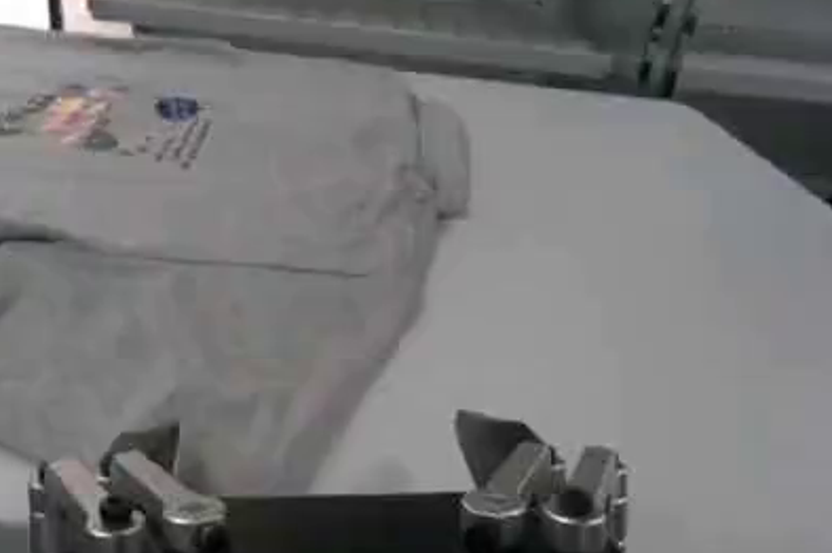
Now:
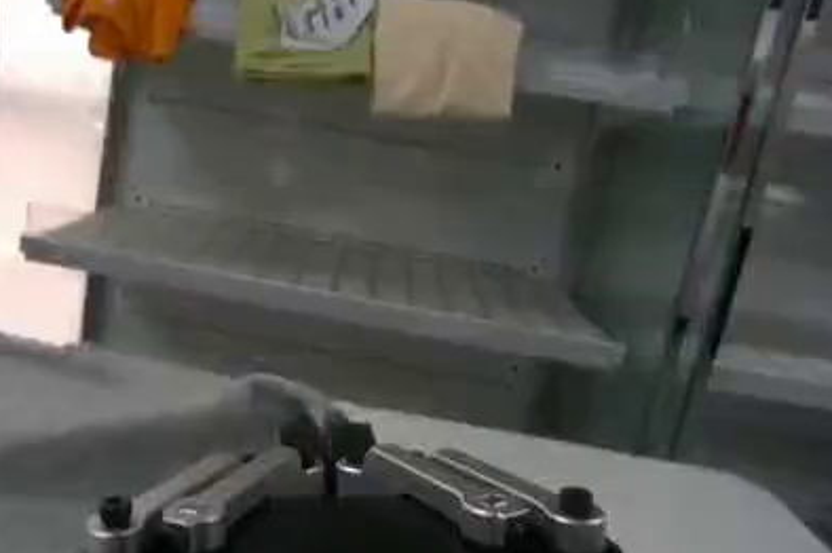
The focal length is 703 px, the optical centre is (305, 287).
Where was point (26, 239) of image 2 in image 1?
[92, 0]
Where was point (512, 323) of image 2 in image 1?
[517, 45]
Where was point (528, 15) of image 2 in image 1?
out of view
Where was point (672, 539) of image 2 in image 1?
[621, 126]
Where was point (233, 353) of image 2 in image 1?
hidden
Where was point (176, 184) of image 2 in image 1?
out of view
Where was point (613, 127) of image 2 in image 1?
out of view
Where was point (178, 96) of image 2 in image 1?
out of view
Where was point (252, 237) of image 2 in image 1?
out of view
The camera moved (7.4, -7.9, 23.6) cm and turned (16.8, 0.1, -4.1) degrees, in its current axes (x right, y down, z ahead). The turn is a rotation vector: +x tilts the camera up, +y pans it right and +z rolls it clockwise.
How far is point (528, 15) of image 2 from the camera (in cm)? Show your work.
Match in image 1: out of view, so can't triangulate
Depth by eye: about 126.0 cm
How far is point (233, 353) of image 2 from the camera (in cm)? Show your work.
Match in image 1: hidden, so can't triangulate
Depth by eye: about 141.2 cm
